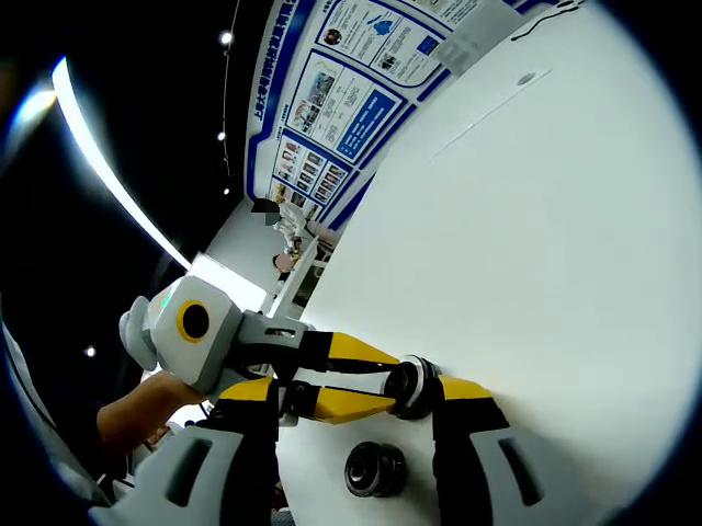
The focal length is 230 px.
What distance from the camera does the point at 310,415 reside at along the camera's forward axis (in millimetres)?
120

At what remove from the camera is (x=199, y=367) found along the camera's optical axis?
0.381ft

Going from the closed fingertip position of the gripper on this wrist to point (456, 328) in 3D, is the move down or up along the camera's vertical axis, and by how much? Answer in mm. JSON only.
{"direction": "up", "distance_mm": 23}

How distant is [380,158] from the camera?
2.42 metres

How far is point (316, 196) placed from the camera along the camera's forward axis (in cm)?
342.8

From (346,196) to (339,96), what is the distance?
1.54 m

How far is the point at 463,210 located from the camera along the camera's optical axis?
209 mm

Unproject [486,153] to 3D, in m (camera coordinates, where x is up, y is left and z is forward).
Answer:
(0.136, -0.152, 0.213)

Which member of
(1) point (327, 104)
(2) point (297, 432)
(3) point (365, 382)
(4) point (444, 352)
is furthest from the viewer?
(1) point (327, 104)

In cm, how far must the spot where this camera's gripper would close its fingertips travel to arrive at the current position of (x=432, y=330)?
6.9

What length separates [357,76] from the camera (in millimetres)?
1567

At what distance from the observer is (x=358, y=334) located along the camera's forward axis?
0.902 feet

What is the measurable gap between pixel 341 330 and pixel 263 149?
3362mm

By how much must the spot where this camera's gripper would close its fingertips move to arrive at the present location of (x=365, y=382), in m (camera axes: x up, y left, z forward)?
(-0.043, -0.006, 0.075)

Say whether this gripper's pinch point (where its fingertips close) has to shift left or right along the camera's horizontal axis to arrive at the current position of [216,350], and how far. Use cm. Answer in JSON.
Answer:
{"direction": "left", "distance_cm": 10.0}

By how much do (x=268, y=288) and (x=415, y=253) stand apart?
163.22 inches

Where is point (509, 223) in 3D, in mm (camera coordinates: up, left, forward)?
(36, -113, 142)

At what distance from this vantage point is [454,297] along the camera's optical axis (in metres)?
0.16

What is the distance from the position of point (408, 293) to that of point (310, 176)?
3240mm

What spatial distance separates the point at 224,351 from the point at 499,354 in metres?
0.18

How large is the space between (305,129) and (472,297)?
285.2 cm

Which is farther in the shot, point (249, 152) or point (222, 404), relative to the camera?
point (249, 152)

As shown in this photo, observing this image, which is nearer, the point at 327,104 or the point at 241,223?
the point at 327,104

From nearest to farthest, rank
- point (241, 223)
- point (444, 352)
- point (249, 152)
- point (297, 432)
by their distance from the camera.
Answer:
point (444, 352) → point (297, 432) → point (249, 152) → point (241, 223)

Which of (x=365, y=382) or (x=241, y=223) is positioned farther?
(x=241, y=223)

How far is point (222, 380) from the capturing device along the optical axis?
0.449 feet

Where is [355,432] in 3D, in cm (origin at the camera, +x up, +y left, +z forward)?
(-13.9, 0.0, 16.6)
